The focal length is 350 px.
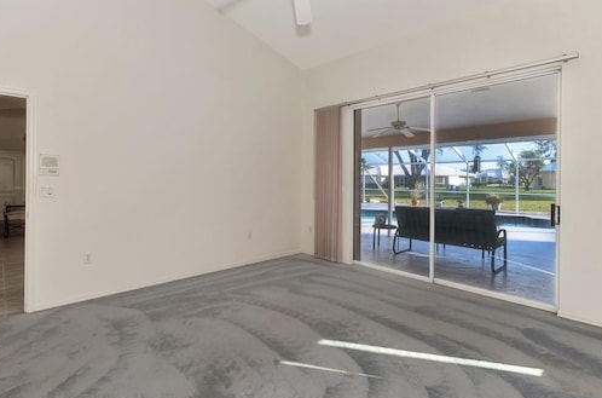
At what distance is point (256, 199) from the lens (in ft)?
16.9

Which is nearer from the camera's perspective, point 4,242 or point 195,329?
point 195,329

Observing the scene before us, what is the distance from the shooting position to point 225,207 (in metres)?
4.75

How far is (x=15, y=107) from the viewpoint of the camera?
688 centimetres

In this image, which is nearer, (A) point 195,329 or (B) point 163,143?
(A) point 195,329

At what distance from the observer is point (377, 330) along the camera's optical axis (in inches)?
120

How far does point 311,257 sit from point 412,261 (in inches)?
58.3

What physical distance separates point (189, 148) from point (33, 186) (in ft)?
5.57

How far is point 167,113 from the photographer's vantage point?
4035 millimetres

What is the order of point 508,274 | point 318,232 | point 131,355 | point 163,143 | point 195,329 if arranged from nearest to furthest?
point 131,355 → point 195,329 → point 163,143 → point 508,274 → point 318,232

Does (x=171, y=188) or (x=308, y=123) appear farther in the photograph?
(x=308, y=123)

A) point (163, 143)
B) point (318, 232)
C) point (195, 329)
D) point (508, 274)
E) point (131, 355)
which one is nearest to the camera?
point (131, 355)

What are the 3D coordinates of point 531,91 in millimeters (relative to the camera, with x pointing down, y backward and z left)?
(-1314, -4451, -2759)

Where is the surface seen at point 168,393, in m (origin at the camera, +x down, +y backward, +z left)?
(1.13, -2.07, 0.78)

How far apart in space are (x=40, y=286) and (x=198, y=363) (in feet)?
6.44

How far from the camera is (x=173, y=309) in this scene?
3.35 meters

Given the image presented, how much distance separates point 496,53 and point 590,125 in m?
1.08

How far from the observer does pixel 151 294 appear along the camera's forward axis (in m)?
3.74

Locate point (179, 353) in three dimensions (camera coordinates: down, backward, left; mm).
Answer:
(1101, -2532, 878)

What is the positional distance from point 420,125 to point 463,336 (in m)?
3.28

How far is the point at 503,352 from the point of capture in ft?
9.03

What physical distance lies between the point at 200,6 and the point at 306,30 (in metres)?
1.41

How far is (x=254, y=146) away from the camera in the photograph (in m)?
5.08
